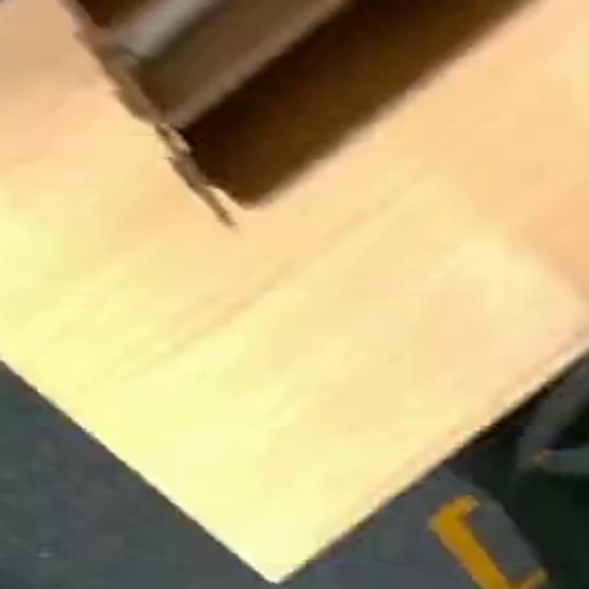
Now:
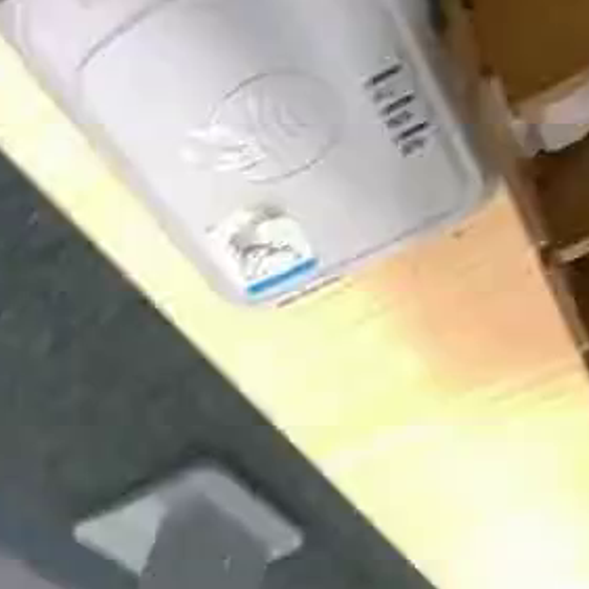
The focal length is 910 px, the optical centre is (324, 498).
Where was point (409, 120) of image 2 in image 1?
out of view
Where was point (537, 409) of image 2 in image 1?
[61, 151]
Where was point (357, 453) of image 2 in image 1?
out of view
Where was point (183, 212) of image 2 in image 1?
out of view
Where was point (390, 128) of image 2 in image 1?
out of view
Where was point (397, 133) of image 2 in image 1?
out of view
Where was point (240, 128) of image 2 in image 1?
out of view
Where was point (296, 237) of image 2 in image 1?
out of view
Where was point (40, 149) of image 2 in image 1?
out of view
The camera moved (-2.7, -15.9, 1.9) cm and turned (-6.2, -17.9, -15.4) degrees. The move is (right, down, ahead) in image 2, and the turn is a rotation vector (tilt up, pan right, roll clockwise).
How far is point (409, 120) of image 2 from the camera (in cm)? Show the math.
Match in image 1: out of view, so can't triangulate
Depth ≈ 22.4 cm
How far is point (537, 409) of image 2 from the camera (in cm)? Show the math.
Match in image 1: (61, 151)
Lens distortion: small
Without the rotation = (61, 151) rotated by (6.2, 17.9, 15.4) degrees = (460, 22)
Parallax in y = 22 − 409 = -387 px
Pixels from centre = 22 − 498 = -476 px
Depth = (focal length × move down − pixels from centre × move ahead) ÷ parallax = (910 × (-15.9) − (-476) × 1.9) ÷ (-387) = (-14469 − (-904.4)) ÷ (-387) = -13564.6 ÷ (-387) = 35.1 cm
